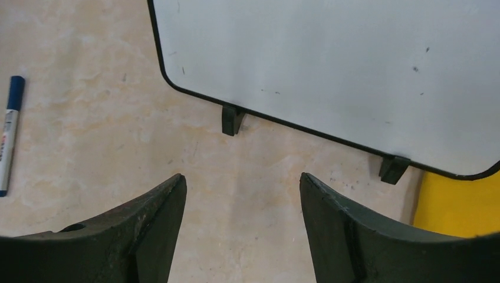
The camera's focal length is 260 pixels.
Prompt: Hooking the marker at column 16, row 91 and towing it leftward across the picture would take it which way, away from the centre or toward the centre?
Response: away from the centre

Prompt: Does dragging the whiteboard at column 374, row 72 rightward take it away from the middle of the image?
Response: yes

